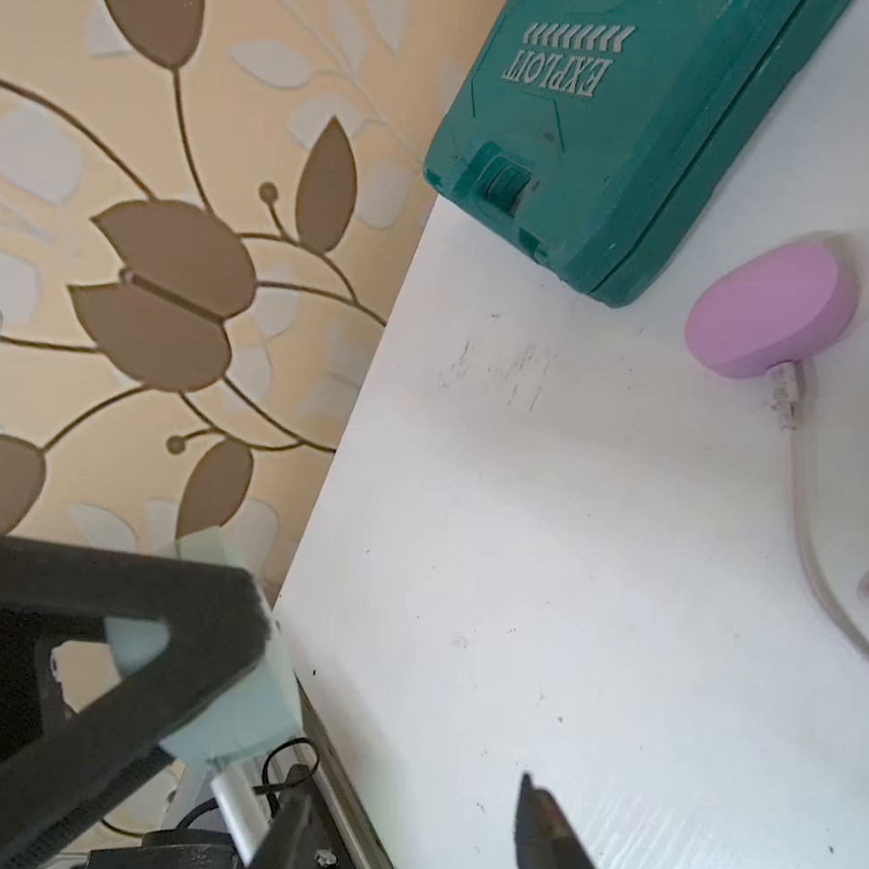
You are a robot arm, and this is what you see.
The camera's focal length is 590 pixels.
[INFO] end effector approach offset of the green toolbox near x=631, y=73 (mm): 280
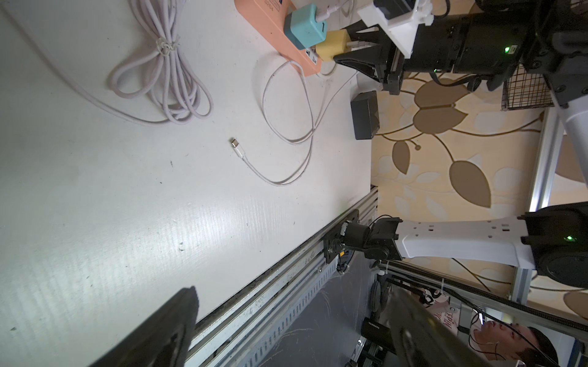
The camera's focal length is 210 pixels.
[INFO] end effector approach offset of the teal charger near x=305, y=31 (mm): 265
